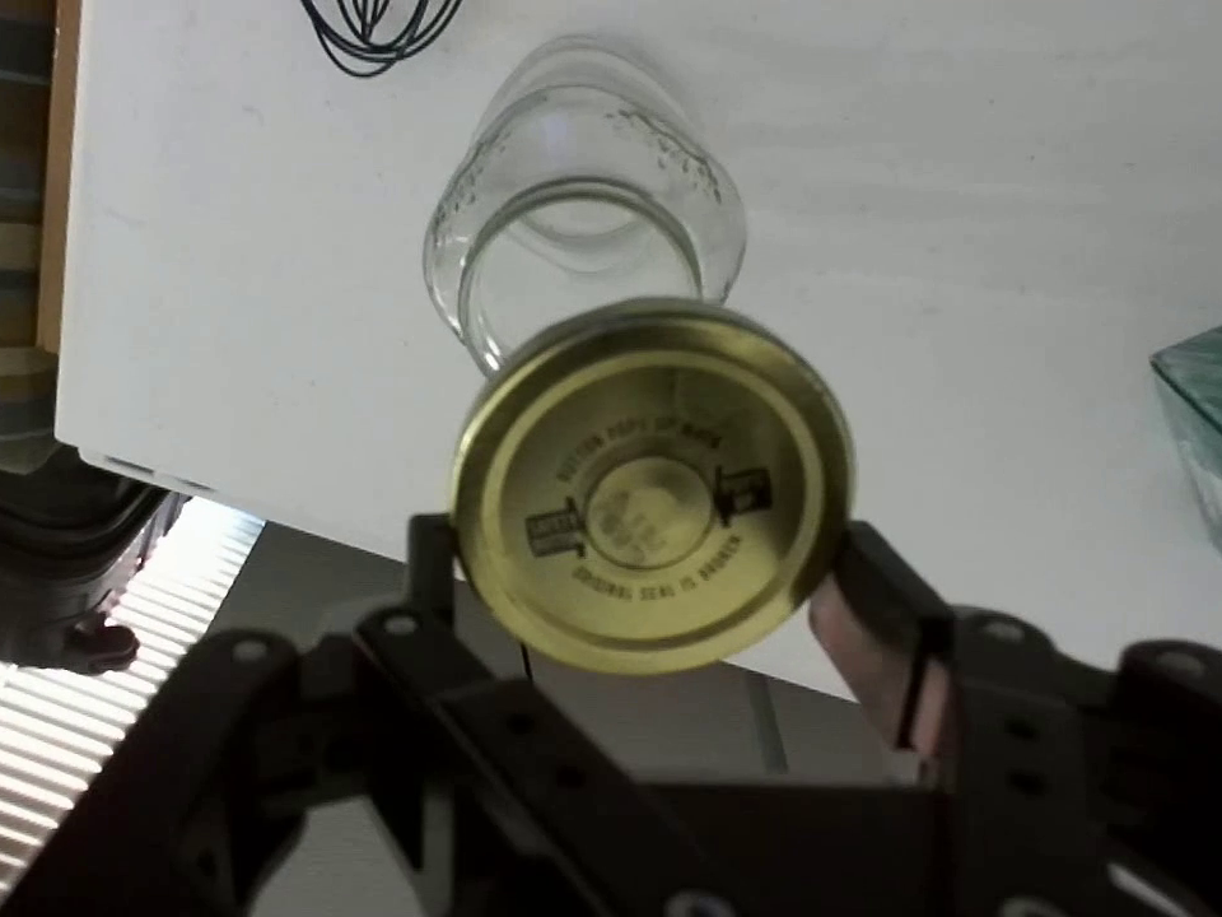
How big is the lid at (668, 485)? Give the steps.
True size ~ 6.4 cm
Edges: (453, 485), (850, 485)
Size in pixels = 850 - 453 = 397 px
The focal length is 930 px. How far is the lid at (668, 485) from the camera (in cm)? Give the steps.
Depth = focal length * true size / size in pixels = 930 * 6.4 / 397 = 15.0 cm
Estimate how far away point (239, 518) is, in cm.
113.1
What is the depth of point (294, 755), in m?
0.11
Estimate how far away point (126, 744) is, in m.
0.10
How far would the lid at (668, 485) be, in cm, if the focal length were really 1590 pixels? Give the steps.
Depth = focal length * true size / size in pixels = 1590 * 6.4 / 397 = 25.6 cm
